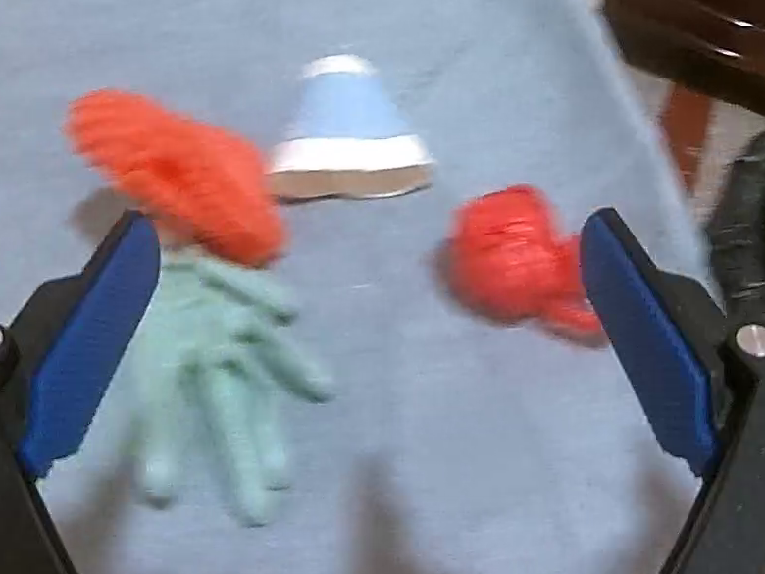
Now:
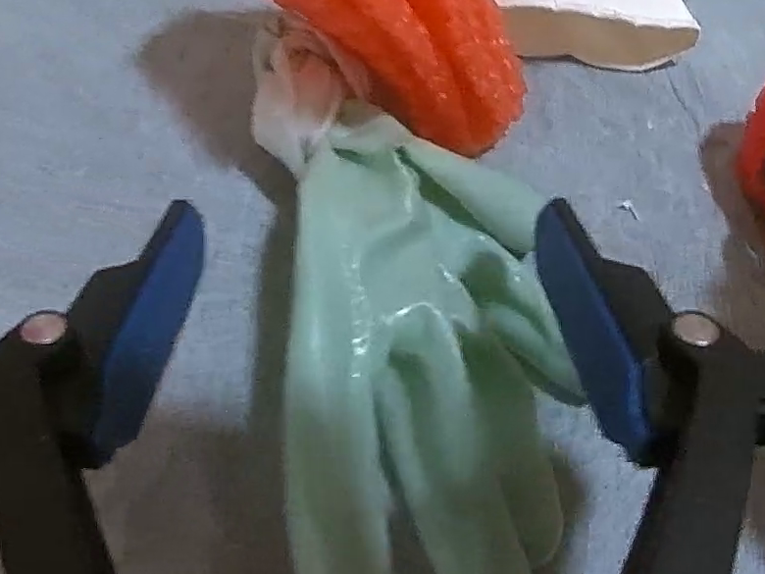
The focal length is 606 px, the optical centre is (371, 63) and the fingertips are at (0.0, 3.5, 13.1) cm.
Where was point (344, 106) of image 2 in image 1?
[169, 243]
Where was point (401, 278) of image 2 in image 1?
[191, 326]
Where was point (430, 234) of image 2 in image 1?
[211, 306]
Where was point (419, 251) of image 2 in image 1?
[203, 314]
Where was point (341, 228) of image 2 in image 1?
[156, 302]
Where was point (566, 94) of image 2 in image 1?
[329, 220]
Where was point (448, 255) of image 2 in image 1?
[223, 318]
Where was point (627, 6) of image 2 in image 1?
[366, 158]
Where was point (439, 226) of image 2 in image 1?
[217, 303]
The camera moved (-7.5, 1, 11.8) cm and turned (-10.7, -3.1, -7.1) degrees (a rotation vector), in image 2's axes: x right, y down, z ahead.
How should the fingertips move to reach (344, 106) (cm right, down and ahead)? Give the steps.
Same point in image 1: (169, 243)
Lens distortion: too large to triangulate
Estimated depth ≈ 14.3 cm
Right of the camera = (x − centre x) × depth ÷ focal length = (344 − 371) × 14.3 ÷ 606 = -0.6 cm
Down from the camera = (y − centre y) × depth ÷ focal length = (106 − 63) × 14.3 ÷ 606 = 1.0 cm
From the fingertips = (right, down, depth) − fingertips = (-0.6, 1.0, 14.3) − (0.0, 3.5, 13.1) = (-0.6, -2.5, 1.2) cm
Would closing now pinch that exact spot? no
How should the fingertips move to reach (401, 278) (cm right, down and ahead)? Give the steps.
Same point in image 1: (191, 326)
Lens distortion: too large to triangulate
Estimated depth ≈ 11.1 cm
Right of the camera ≈ 0.6 cm
Down from the camera ≈ 4.1 cm
From the fingertips = (right, down, depth) − fingertips = (0.6, 4.1, 11.1) − (0.0, 3.5, 13.1) = (0.6, 0.6, -2.0) cm
Would closing now pinch that exact spot? yes
